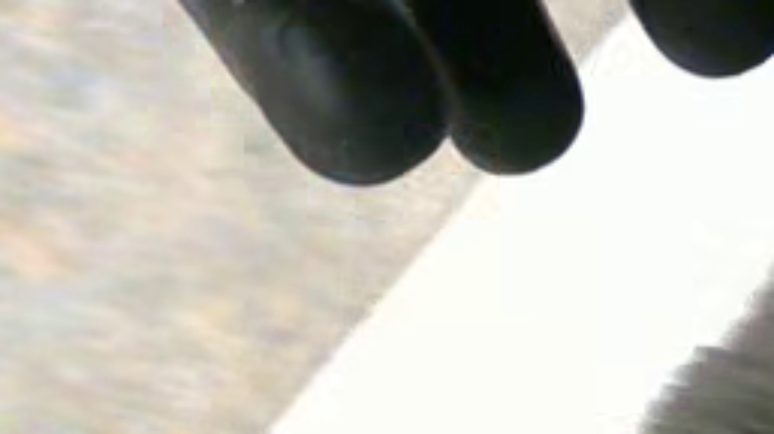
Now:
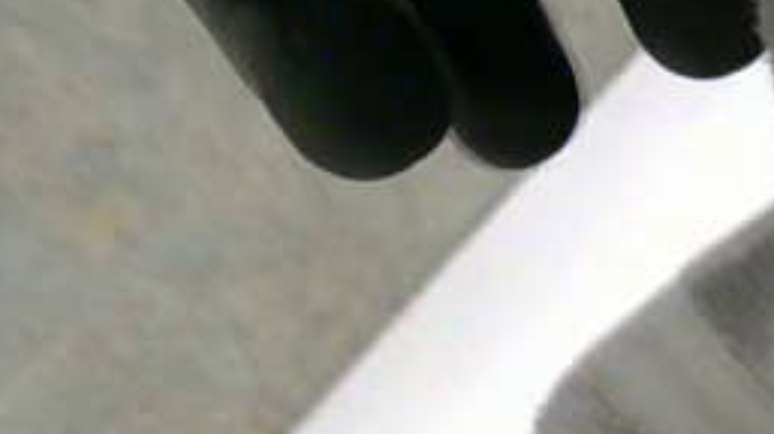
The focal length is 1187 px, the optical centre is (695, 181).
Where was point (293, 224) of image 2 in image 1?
[244, 237]
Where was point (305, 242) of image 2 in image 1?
[258, 256]
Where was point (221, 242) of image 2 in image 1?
[167, 260]
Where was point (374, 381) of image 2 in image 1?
[332, 404]
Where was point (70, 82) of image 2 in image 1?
out of view
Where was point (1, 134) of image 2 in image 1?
out of view
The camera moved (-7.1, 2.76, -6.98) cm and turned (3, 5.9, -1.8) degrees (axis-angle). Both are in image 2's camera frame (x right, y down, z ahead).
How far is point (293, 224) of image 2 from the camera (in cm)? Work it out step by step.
Match in image 1: (244, 237)
Lens distortion: small
With the camera's turn undone = (244, 237) rotated by (-3, -5.9, 1.8) degrees = (93, 287)
Disparity in x = 93 − 293 = -200 px
Pixels from centre = 93 − 695 = -602 px
Depth = (focal length × move right − pixels from centre × move ahead) / disparity = (1187 × (-7.1) − (-602) × (-6.98)) / (-200) = (-8427.7 − 4201.96) / (-200) = -12629.66 / (-200) = 63.1 cm
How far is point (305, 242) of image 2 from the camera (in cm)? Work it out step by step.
Match in image 1: (258, 256)
Lens distortion: small
With the camera's turn undone = (258, 256) rotated by (-3, -5.9, 1.8) degrees = (108, 307)
Disparity in x = 108 − 305 = -197 px
Pixels from centre = 108 − 695 = -587 px
Depth = (focal length × move right − pixels from centre × move ahead) / disparity = (1187 × (-7.1) − (-587) × (-6.98)) / (-197) = (-8427.7 − 4097.26) / (-197) = -12524.96 / (-197) = 63.6 cm
